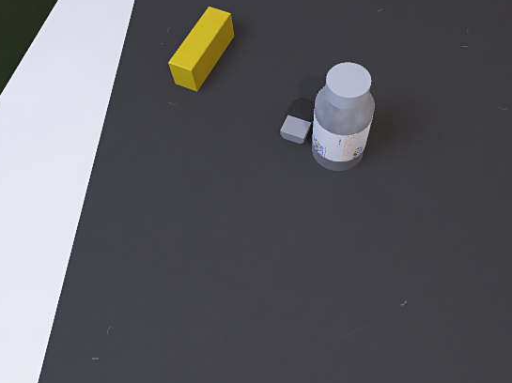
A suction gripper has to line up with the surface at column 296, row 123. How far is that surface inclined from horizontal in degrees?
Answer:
2 deg
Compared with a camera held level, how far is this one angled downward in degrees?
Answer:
63 deg
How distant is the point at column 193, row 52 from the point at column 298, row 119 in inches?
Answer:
4 inches
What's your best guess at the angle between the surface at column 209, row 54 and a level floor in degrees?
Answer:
90 deg
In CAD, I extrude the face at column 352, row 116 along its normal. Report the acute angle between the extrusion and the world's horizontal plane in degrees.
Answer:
26 deg
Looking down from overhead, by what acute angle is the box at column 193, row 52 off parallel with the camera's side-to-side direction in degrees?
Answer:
64 deg
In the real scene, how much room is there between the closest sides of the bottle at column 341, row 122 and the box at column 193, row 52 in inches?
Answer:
5 inches
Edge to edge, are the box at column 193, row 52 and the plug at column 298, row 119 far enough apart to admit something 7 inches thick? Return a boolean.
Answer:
false
